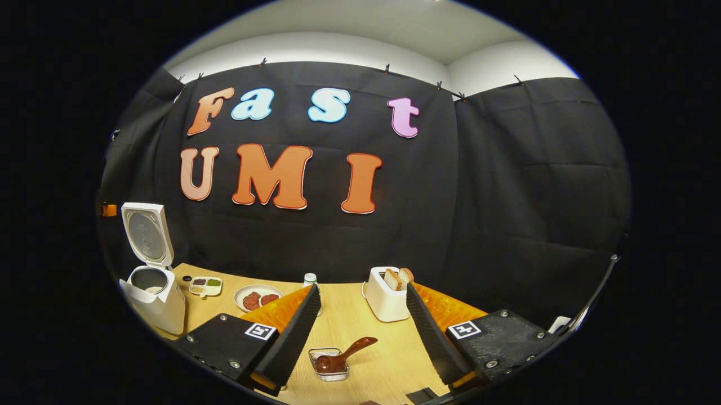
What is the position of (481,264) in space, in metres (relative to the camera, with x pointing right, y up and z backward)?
(0.575, -0.318, -0.690)

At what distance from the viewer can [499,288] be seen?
0.556m

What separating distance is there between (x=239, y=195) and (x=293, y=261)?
0.421 meters

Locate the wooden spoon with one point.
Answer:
[343,355]

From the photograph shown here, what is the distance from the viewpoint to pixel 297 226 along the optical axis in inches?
29.53

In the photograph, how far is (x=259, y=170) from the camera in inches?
26.39

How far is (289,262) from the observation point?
76.1 centimetres

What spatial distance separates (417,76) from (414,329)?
6.270 feet

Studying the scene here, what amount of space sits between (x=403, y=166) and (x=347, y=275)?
2.188ft

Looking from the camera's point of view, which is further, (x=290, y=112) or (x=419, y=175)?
(x=419, y=175)

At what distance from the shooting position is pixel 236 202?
2.165ft

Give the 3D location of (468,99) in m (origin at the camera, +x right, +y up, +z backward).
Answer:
(0.694, 0.793, -0.825)

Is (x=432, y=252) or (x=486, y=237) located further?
(x=432, y=252)

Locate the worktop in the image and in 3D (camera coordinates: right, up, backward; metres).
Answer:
[350, 327], at (-0.039, -0.437, -0.454)

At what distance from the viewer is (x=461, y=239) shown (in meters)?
0.837

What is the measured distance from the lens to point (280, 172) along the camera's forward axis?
27.46 inches

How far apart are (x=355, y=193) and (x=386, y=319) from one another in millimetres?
588

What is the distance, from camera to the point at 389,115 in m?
0.799
